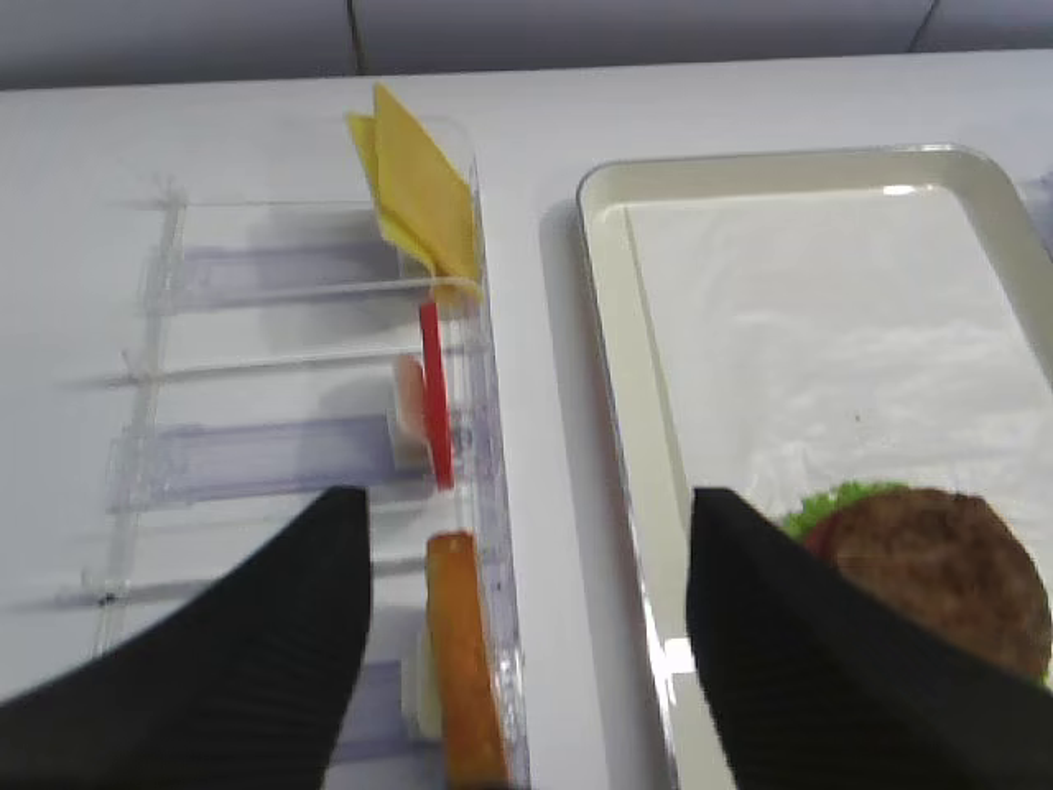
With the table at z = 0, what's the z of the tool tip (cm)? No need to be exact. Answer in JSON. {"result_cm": 25}
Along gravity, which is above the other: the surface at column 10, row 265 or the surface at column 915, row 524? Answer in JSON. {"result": "surface at column 915, row 524"}
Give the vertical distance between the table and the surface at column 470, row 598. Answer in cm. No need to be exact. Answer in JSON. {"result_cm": 9}
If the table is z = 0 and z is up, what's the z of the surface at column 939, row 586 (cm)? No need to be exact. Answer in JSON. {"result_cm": 4}
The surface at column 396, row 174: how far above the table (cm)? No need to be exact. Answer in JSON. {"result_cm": 8}
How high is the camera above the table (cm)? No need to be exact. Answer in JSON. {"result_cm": 37}
